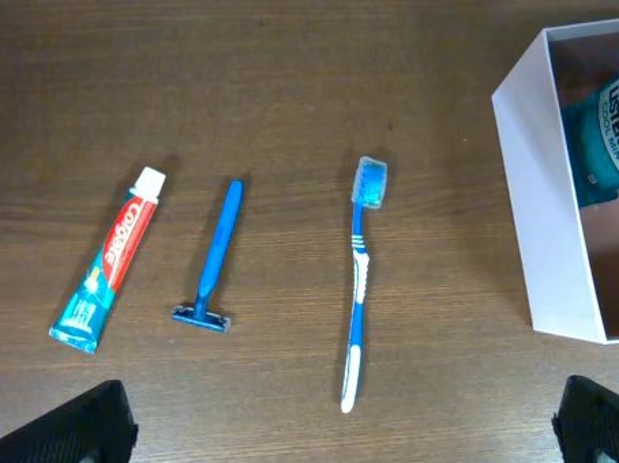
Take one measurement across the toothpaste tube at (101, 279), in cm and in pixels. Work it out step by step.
True span ≈ 14.1 cm
Edge pixels: (69, 345), (156, 172)
Span in the image = sqrt((156 - 69)^2 + (345 - 172)^2) = 194 px
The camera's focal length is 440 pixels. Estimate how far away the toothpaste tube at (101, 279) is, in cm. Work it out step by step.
Distance = focal length * true span / span in the image = 440 * 14.1 / 194 = 32.0 cm
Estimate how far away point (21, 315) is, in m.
0.333
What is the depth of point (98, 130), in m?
0.351
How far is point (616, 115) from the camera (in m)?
0.249
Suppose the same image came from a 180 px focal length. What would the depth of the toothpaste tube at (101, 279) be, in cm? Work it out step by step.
Distance = focal length * true span / span in the image = 180 * 14.1 / 194 = 13.1 cm
